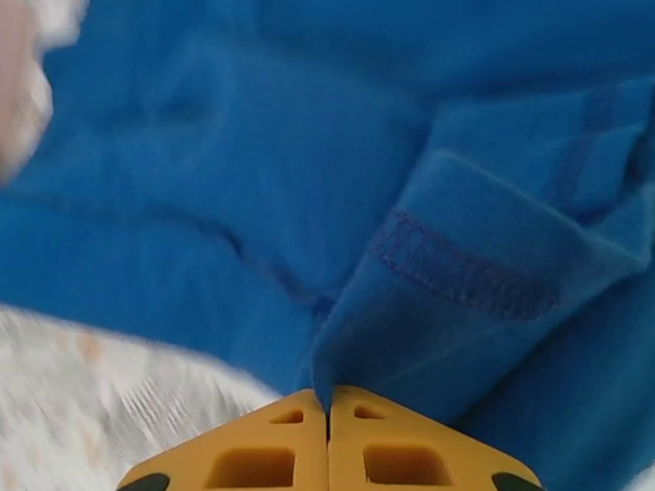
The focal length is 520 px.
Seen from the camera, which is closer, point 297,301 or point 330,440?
point 330,440

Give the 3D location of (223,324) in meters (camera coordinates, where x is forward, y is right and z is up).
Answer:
(0.279, -0.056, -0.042)

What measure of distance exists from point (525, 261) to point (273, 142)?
0.628 feet

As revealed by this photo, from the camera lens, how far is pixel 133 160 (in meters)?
0.320

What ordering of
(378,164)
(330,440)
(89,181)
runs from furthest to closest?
(89,181)
(378,164)
(330,440)

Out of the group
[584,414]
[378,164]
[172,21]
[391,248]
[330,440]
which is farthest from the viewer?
[172,21]

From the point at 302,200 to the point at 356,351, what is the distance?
167 mm

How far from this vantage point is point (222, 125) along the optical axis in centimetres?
29.0

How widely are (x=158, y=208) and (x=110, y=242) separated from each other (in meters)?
0.039

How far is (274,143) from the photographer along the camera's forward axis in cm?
27.5

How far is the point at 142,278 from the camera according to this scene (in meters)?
0.300

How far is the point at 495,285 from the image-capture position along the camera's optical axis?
0.106 meters

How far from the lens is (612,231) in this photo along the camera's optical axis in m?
0.189

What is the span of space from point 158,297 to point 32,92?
1.297 feet

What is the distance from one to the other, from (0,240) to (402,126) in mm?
267

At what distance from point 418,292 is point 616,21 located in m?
0.199

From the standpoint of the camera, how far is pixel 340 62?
0.945 ft

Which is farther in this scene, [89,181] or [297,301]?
[89,181]

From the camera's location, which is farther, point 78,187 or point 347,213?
point 78,187

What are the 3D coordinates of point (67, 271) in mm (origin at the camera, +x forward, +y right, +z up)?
(319, -161, -16)

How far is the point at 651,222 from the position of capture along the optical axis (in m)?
0.191

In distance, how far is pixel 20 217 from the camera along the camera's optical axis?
1.100 feet

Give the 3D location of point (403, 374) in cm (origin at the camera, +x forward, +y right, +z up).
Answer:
(10.9, 1.6, -2.7)
